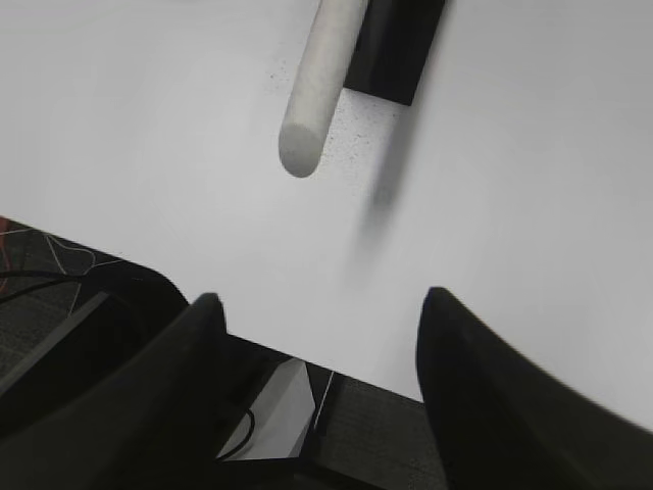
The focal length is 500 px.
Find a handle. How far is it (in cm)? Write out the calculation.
Position in the image: (339, 17)
Edges: (296, 77), (340, 91)
Apparent size = √((340 − 296)² + (91 − 77)²) = 46 px
Actual size ≈ 1.8 cm
Distance = focal length × actual size / apparent size = 500 × 1.8 / 46 = 19.6 cm
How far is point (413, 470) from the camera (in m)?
1.15
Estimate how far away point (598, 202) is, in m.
0.33
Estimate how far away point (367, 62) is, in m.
0.34
